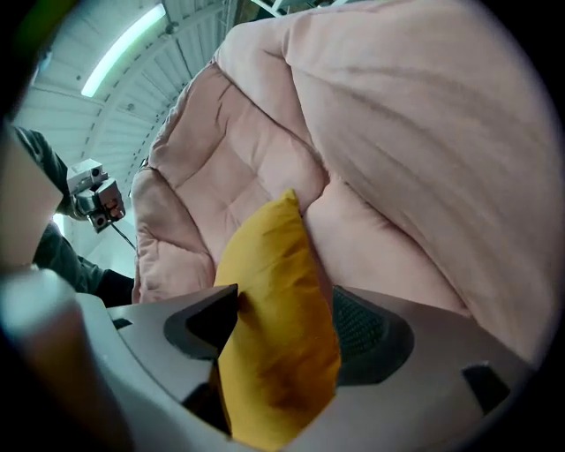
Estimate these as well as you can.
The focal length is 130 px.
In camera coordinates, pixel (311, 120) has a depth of 6.0 in.
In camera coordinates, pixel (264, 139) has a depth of 9.5 in.
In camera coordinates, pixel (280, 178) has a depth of 9.7 in.
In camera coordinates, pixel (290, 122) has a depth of 8.0 in.
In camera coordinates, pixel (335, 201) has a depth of 7.0 in.
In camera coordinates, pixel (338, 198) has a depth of 6.8 in.
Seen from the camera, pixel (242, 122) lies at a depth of 9.8 in.
